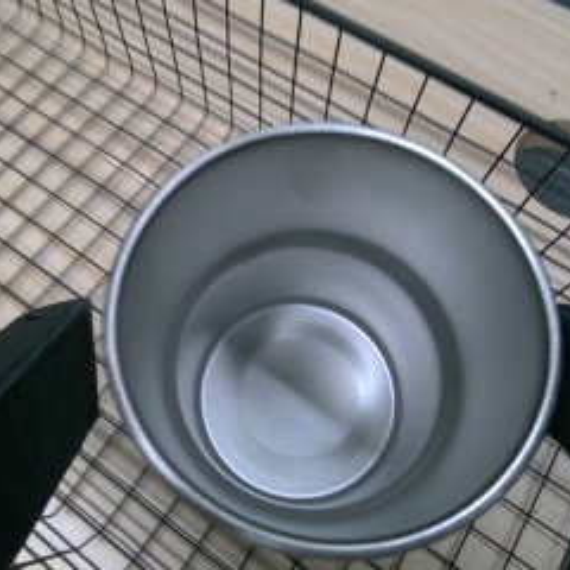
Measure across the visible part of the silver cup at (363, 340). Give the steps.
Physical size ≈ 6.6 cm
Opposite edges: (108, 340), (556, 340)
Apparent size = 556 - 108 = 448 px
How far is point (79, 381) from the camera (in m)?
0.081
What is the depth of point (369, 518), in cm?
9.6
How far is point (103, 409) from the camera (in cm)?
16.7
